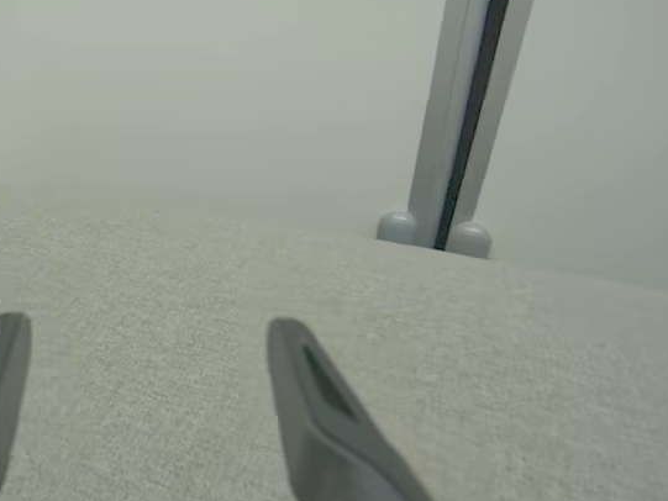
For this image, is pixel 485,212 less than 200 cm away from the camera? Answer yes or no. Yes.
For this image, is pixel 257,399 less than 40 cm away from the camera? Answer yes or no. Yes.
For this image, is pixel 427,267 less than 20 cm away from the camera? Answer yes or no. No.
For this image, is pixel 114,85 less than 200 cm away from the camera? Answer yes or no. Yes.
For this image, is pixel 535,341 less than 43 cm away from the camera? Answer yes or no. Yes.
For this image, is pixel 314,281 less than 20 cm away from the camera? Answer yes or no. No.
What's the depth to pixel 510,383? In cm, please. ~28.5 cm.
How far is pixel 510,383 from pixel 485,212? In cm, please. ~40.5 cm.
